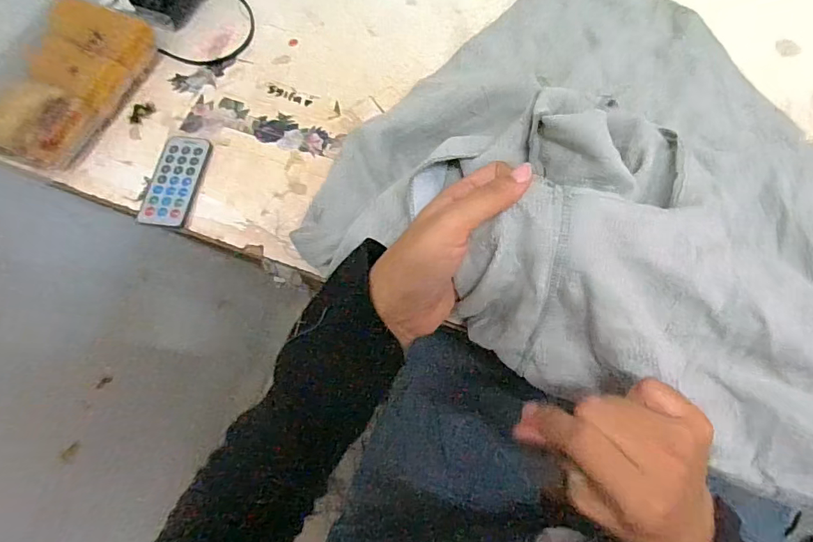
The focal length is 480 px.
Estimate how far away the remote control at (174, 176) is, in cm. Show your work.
Edges: (191, 136), (158, 227)
Real size across the view ≈ 8.2 cm
Apparent size = √((191 - 158)² + (227 - 136)²) = 97 px
Distance = focal length × real size / apparent size = 480 × 8.2 / 97 = 40.6 cm
